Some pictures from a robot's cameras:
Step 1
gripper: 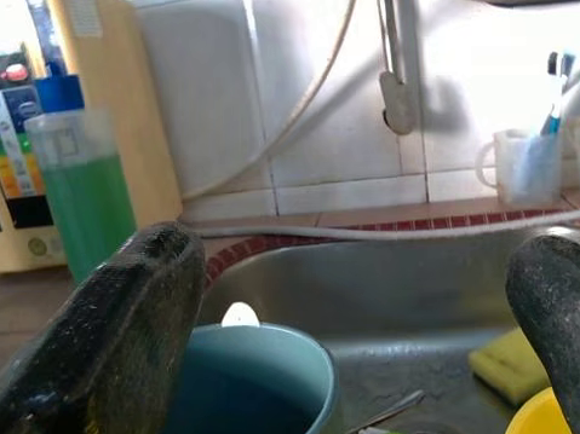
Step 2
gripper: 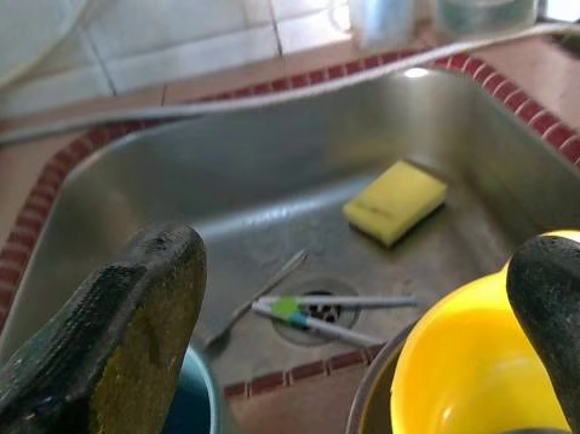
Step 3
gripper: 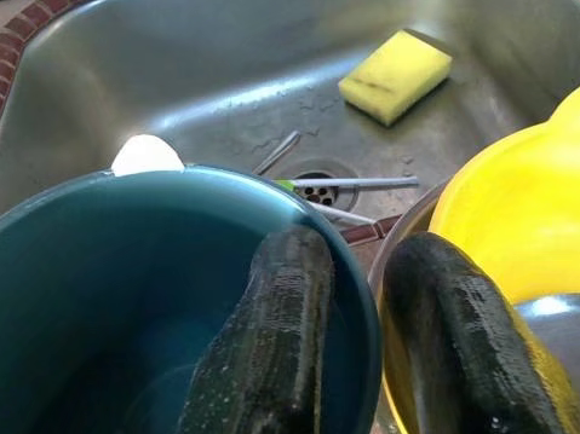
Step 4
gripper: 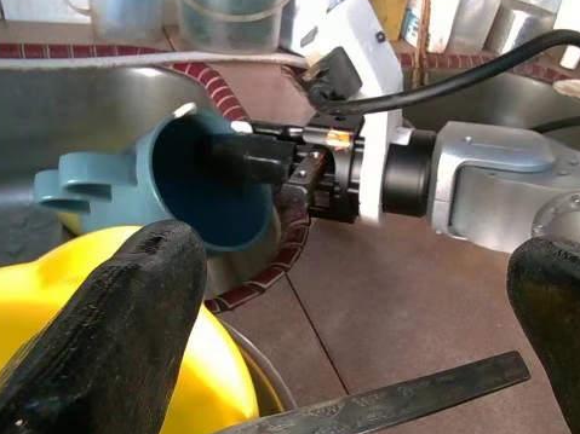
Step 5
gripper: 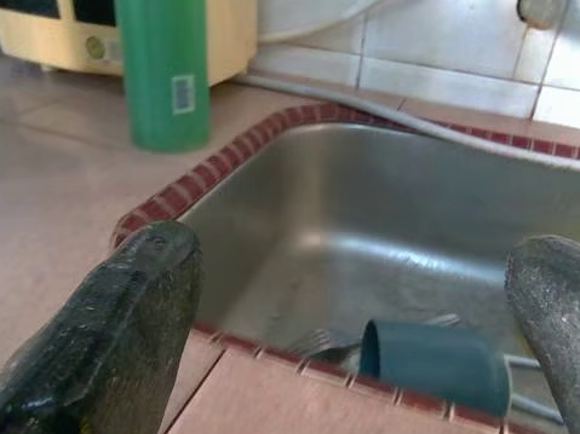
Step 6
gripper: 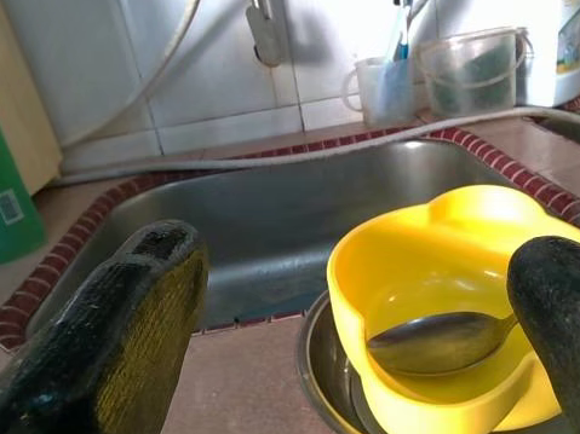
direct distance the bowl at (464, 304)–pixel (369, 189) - 386 mm
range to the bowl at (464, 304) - 222 mm
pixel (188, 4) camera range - 553 mm
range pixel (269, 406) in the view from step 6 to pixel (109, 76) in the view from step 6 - 524 mm
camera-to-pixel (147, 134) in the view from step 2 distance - 499 mm
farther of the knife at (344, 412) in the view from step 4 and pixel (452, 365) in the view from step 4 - pixel (452, 365) in the view from step 4
